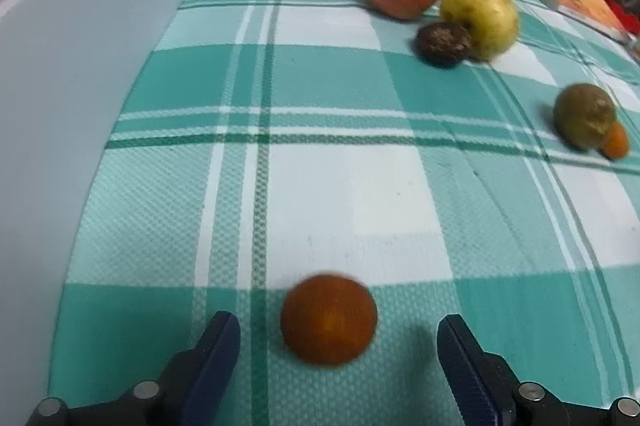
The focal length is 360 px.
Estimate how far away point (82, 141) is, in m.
0.14
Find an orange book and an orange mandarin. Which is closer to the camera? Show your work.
Orange book: pixel (582, 2), depth ≈ 44.1 cm
Orange mandarin: pixel (328, 320), depth ≈ 10.9 cm
Compare the depths: 10.9 < 44.1
Answer: orange mandarin
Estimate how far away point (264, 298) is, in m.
0.13
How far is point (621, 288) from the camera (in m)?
0.15
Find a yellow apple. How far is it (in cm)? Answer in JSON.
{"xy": [481, 12], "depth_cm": 21.6}
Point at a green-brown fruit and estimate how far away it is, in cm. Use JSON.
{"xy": [583, 115], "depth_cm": 19.1}
